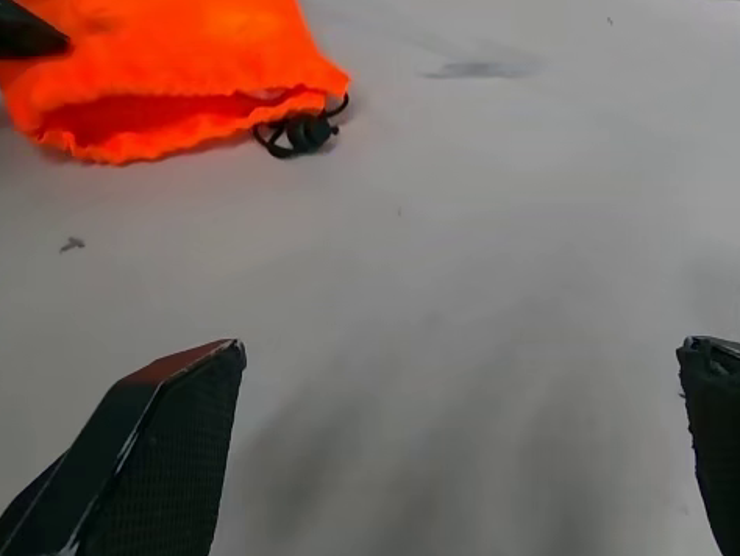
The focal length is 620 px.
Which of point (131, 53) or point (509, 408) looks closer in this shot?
point (509, 408)

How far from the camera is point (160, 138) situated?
0.255 metres

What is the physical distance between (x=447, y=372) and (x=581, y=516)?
58mm

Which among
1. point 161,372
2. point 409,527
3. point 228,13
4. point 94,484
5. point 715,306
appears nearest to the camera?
point 94,484

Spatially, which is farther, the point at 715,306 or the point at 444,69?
the point at 444,69

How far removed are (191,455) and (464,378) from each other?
0.408ft

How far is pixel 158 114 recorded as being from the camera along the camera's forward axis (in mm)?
256

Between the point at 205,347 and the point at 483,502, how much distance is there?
0.098 meters

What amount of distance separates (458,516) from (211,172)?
0.560ft

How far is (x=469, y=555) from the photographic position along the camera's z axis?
0.150 m

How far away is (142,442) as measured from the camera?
67 mm

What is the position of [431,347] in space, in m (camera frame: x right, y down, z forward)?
(0.020, 0.023, 0.200)

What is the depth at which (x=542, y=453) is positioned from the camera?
0.171m

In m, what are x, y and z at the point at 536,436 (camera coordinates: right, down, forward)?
(0.048, 0.046, 0.176)

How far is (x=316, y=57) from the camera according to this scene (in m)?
0.276

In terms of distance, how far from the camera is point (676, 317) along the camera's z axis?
0.701ft

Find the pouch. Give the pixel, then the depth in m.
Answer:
(163, 39), 0.263 m

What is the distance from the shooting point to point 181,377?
0.080 meters
